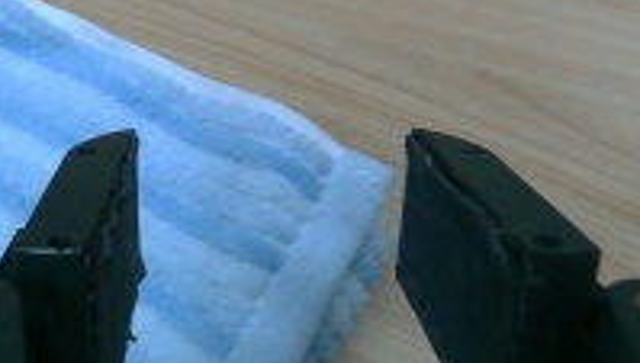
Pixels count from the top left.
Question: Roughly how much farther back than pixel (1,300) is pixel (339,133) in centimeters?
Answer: 11.5cm

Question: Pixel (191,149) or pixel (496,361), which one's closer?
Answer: pixel (496,361)

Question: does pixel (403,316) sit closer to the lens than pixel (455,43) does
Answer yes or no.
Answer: yes

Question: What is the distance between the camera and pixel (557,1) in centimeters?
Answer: 21.3cm

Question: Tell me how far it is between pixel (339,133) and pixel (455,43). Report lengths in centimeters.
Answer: 4.6cm

